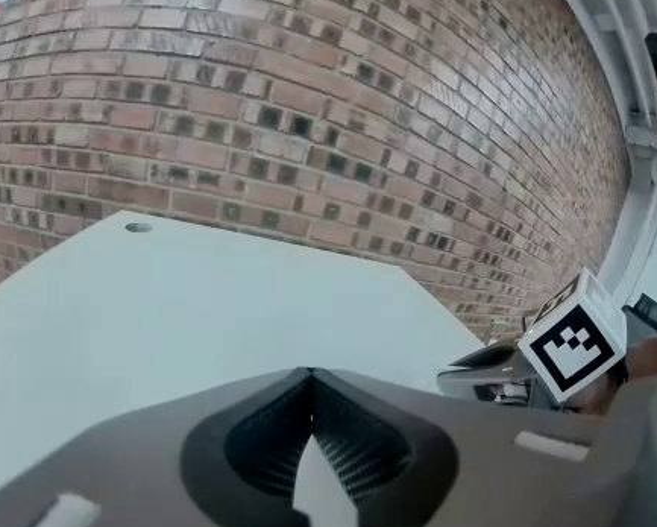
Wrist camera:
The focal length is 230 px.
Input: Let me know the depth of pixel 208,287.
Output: 300 millimetres
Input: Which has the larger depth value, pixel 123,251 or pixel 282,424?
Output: pixel 123,251
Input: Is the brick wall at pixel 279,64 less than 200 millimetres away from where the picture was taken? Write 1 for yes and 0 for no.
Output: 0
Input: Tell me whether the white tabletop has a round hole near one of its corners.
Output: Yes, there is a round hole near a corner of the white tabletop.
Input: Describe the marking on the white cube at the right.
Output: The cube has a black square marker with a blocky white pattern inside it.
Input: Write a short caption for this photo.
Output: A gripper's view of an empty white tabletop beside a brick wall, with a marker cube at the right.
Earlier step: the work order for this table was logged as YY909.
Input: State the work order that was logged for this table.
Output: YY909
